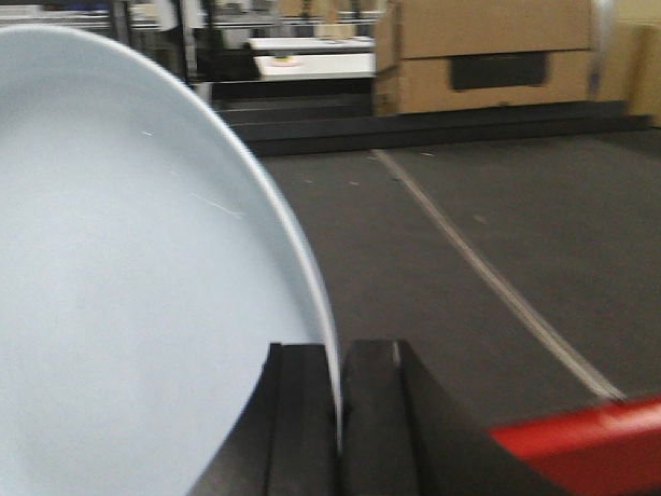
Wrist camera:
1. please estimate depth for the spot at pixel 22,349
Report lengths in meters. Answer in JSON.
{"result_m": 0.180}
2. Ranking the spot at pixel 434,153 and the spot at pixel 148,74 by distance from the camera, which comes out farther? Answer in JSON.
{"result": "spot at pixel 434,153"}
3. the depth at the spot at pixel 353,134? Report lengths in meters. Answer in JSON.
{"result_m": 1.450}
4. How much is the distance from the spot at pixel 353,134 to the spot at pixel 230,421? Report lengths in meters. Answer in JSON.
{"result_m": 1.341}
